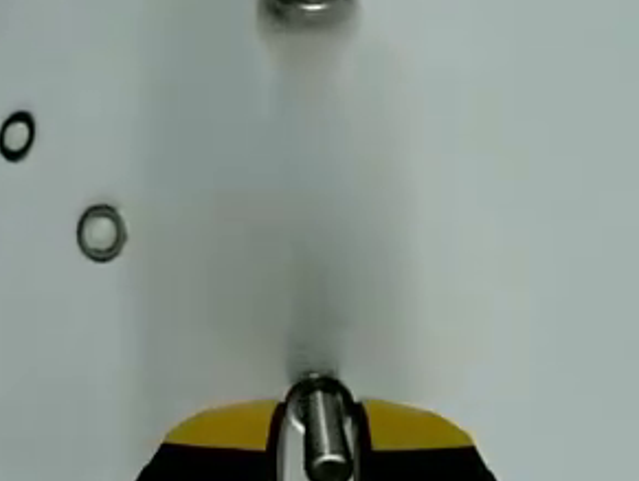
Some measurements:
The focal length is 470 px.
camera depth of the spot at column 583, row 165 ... 14.8 centimeters
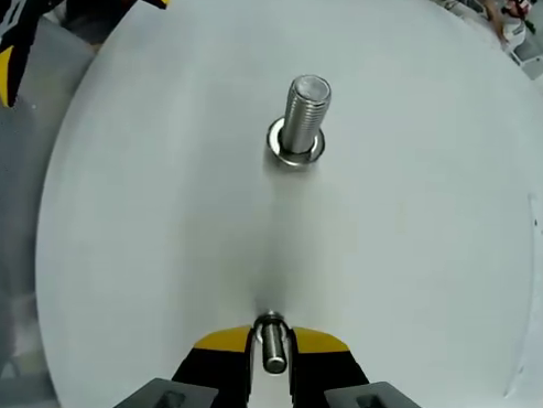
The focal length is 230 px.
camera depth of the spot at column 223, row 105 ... 16.3 centimeters
